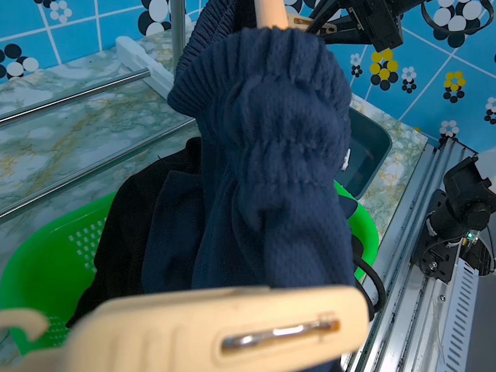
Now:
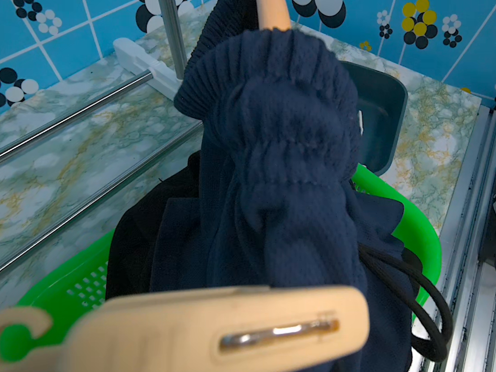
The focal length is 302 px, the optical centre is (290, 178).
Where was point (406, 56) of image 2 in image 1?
[371, 94]
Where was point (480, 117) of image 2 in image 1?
[426, 152]
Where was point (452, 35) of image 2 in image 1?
[409, 83]
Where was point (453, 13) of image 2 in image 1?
[411, 66]
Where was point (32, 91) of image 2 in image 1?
[32, 69]
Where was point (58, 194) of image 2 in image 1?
[51, 163]
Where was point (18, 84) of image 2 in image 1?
[20, 61]
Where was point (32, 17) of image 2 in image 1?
[47, 4]
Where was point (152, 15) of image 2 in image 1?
[153, 21]
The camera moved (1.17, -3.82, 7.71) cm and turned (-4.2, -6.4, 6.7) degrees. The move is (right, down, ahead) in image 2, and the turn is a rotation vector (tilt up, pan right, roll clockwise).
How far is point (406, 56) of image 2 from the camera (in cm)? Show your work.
Match in image 1: (371, 94)
Lens distortion: small, but non-square pixels can throw off triangulation
Depth ≈ 73.1 cm
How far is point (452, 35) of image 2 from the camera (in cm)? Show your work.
Match in image 1: (409, 83)
Lens distortion: small, but non-square pixels can throw off triangulation
Depth ≈ 65.1 cm
